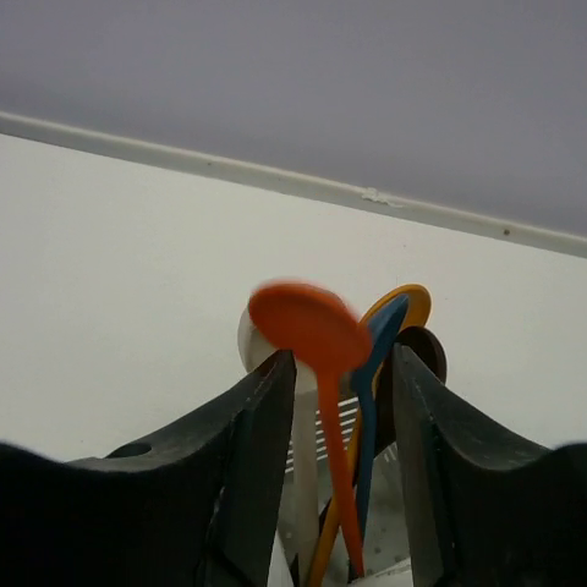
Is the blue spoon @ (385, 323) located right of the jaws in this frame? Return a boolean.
True

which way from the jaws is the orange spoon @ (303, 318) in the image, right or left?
Left.

